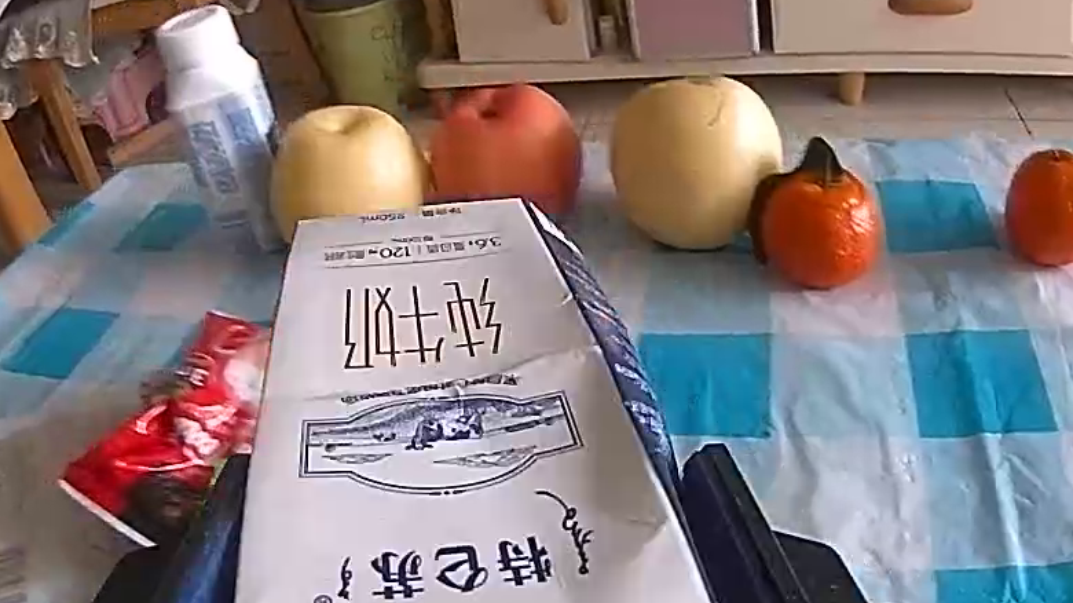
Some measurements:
(1) Which is horizontally closer to the right edge of the image, the red apple or the crushed white bottle at (218, 97)?
(A) the red apple
(B) the crushed white bottle
Solution: A
(2) Suppose an object were set at the exact midpoint of the crushed white bottle at (218, 97) and the red apple. Would it show up right of the crushed white bottle at (218, 97) in the image?
(A) no
(B) yes
Solution: B
